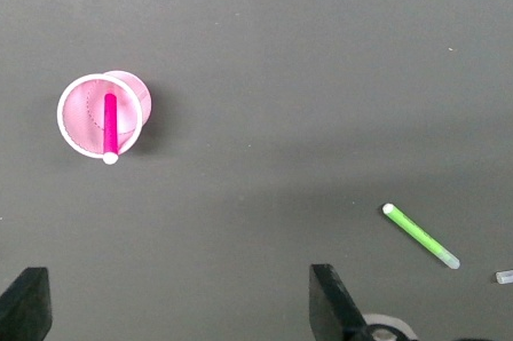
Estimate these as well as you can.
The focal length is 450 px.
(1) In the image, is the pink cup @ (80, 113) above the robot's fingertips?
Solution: Yep
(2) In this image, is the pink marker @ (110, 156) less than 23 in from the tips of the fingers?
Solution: Yep
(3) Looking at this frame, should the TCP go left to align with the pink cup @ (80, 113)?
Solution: Yep
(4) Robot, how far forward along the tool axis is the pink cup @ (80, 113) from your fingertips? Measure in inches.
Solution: 14.2
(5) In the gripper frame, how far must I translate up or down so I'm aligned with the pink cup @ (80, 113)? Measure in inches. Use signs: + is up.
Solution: 1.8
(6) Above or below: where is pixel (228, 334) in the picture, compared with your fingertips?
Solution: Below
